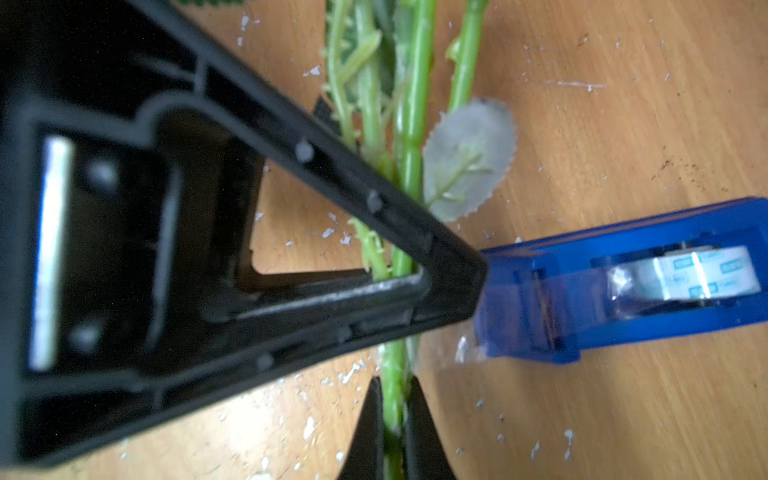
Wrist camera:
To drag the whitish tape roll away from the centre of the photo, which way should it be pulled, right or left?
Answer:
right
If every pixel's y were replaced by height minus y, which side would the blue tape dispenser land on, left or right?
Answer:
right
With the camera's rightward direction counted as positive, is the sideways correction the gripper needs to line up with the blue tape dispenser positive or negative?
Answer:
positive
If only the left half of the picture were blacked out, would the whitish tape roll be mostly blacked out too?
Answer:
no
